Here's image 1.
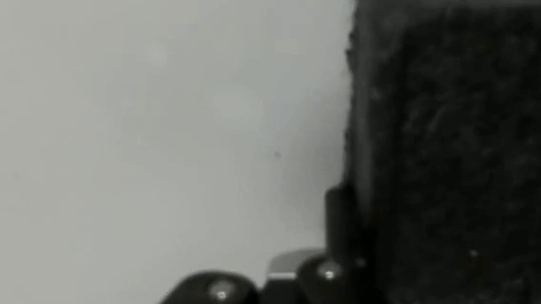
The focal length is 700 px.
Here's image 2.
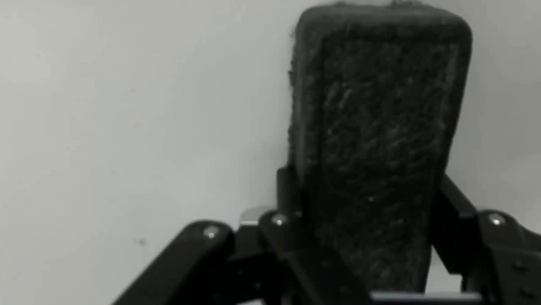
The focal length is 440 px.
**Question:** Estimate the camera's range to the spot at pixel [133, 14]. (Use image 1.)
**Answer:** ~161 millimetres.

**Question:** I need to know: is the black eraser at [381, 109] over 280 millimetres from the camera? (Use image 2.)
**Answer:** No.

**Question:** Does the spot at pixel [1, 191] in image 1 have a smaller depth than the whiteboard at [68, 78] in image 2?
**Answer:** No.

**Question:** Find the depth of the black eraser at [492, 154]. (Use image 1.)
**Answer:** ~133 millimetres.

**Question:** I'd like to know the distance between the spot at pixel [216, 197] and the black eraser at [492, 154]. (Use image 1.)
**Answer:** ~84 millimetres.

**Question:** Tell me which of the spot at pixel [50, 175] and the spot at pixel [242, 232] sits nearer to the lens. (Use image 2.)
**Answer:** The spot at pixel [242, 232].

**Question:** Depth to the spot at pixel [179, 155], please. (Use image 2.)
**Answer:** ~177 millimetres.

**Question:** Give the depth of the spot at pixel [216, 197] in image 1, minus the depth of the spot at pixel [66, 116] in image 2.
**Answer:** 29 millimetres.

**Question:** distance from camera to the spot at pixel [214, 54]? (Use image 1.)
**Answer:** ~168 millimetres.

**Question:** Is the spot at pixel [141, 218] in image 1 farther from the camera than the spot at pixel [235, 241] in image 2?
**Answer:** Yes.

